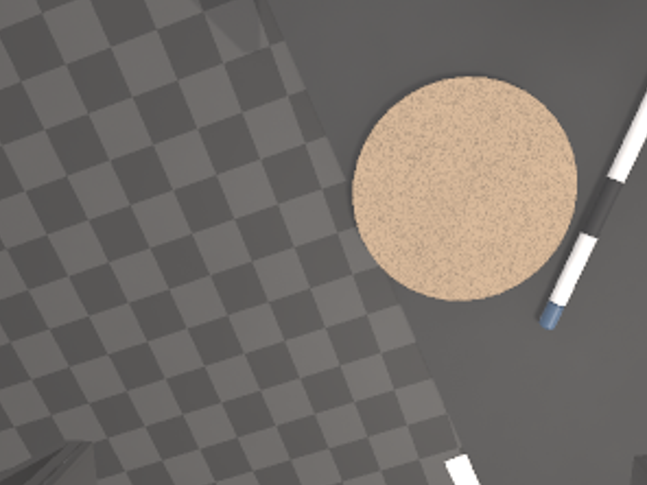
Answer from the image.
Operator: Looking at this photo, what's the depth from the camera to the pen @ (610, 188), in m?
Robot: 0.241 metres
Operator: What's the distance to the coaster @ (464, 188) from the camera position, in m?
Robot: 0.248 metres
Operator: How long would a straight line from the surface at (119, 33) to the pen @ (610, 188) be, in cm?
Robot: 21.2 centimetres
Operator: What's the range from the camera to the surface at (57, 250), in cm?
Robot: 27.4 centimetres
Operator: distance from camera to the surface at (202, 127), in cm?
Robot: 25.6 centimetres
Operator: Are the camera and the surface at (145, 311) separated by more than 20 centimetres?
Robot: yes
